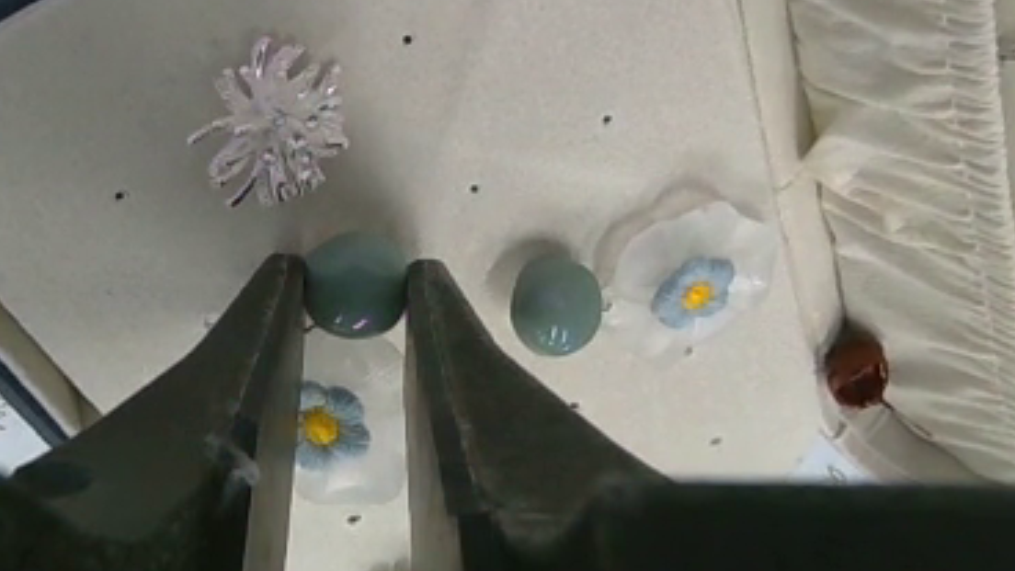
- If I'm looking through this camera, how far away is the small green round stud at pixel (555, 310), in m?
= 0.154
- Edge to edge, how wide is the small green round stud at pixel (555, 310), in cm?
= 1.3
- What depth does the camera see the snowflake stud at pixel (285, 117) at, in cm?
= 13.1
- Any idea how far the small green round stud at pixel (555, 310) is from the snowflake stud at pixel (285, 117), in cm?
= 5.1
